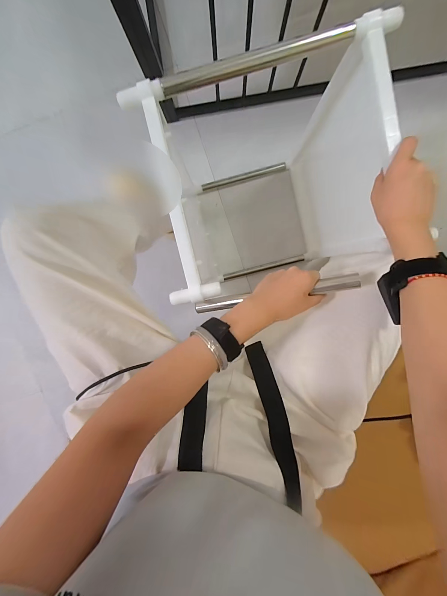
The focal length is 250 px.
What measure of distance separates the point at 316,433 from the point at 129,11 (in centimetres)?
75.2

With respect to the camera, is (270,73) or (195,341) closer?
(195,341)

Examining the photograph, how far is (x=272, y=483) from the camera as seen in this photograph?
0.31 meters

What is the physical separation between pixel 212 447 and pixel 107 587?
165 millimetres

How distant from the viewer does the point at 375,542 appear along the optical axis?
474mm

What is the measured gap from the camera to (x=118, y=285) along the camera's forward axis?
1.249ft

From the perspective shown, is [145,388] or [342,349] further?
[342,349]

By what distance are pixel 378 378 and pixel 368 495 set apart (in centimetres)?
32.3

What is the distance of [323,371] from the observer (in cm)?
36.5

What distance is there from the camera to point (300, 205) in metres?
0.73

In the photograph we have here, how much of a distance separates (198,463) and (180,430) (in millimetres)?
53

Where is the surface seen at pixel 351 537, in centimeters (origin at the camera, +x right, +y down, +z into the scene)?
(25.4, 47.9, 49.5)

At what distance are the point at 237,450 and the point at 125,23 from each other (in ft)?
2.38

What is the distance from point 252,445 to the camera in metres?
0.34

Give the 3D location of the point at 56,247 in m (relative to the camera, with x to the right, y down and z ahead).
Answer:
(-0.233, -0.069, 0.352)

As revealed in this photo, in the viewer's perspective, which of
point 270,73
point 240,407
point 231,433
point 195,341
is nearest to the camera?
point 195,341

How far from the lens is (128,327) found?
37.5cm

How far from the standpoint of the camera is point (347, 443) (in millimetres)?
368

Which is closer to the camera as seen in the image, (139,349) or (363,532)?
(139,349)

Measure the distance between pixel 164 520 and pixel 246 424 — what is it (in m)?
0.18

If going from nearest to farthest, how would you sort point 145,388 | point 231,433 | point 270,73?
point 145,388
point 231,433
point 270,73

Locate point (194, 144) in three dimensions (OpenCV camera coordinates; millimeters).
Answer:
(-87, -452, 749)

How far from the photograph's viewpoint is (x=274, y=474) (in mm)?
317
